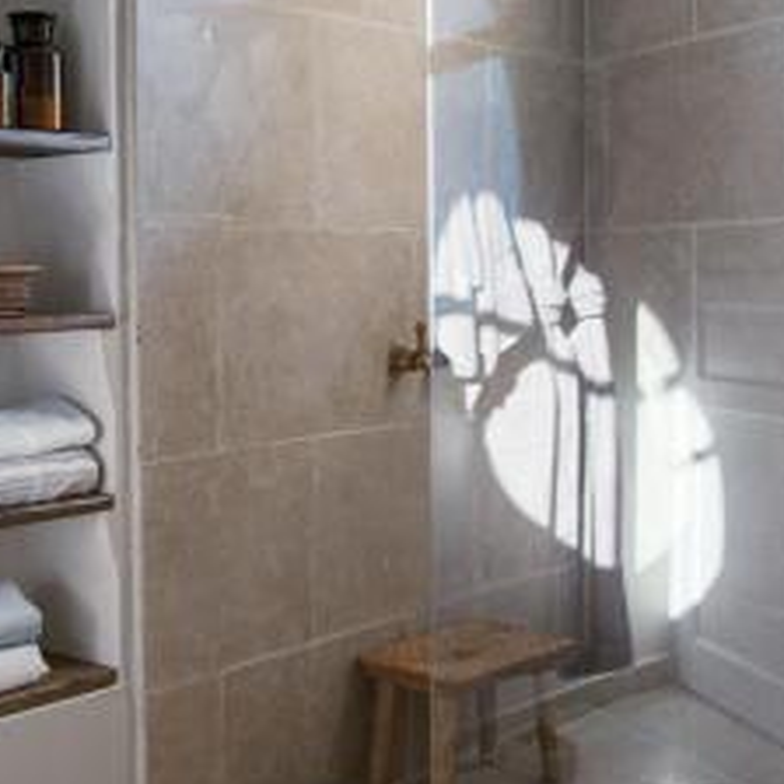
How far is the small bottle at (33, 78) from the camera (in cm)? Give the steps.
Edge pixels: (34, 9), (42, 130)
Real size ≈ 20.5 cm
Size in the image = √((42 − 34)² + (130 − 9)²) = 121 px
Focal length ≈ 1390 px
Distance = focal length × real size ÷ size in the image = 1390 × 20.5 ÷ 121 = 235.5 cm
